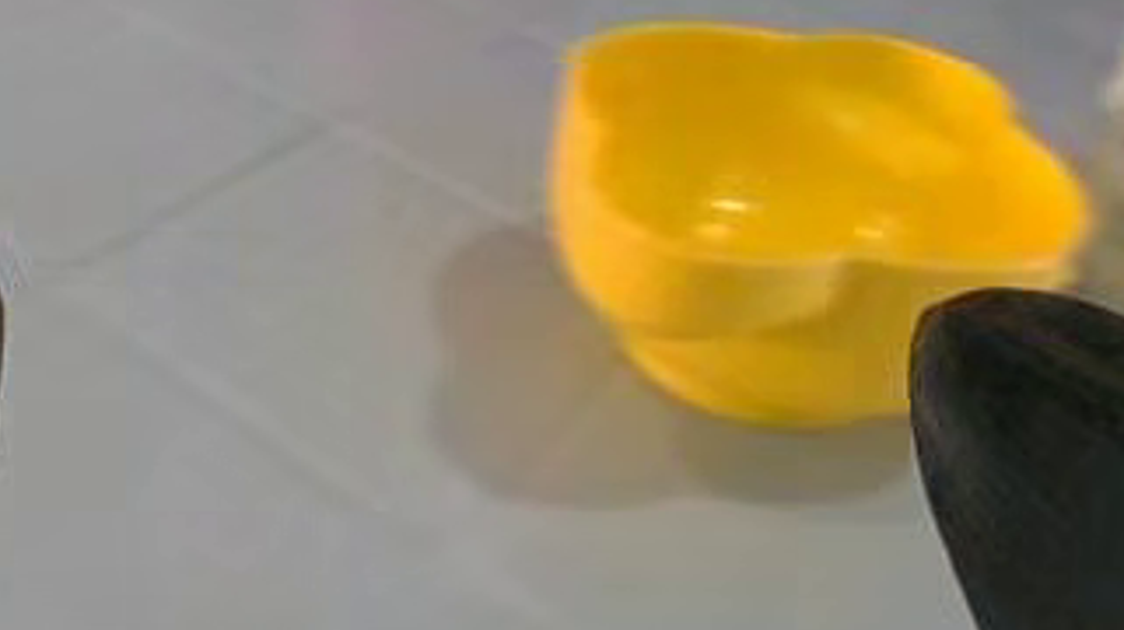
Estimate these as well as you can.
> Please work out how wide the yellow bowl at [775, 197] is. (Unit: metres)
about 0.101 metres
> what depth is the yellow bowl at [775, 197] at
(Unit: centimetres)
about 34.4 centimetres
